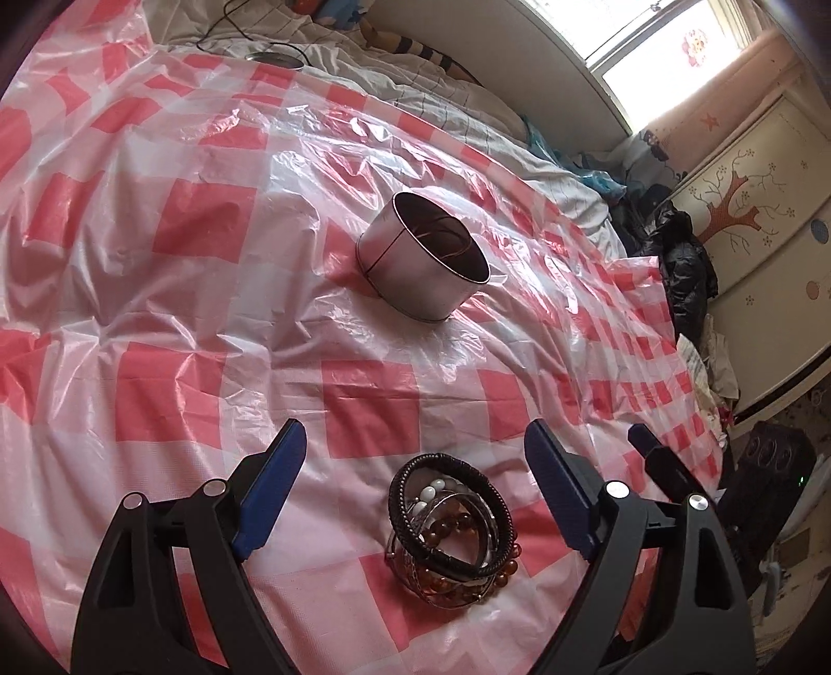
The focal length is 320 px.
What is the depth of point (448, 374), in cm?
21.1
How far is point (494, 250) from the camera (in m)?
0.380
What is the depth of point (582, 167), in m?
1.058
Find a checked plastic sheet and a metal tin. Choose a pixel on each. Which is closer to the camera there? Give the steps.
Checked plastic sheet: at (156, 291), depth: about 12.8 cm
Metal tin: at (421, 260), depth: about 20.5 cm
Depths: 12.8 < 20.5
Closer to the camera: checked plastic sheet
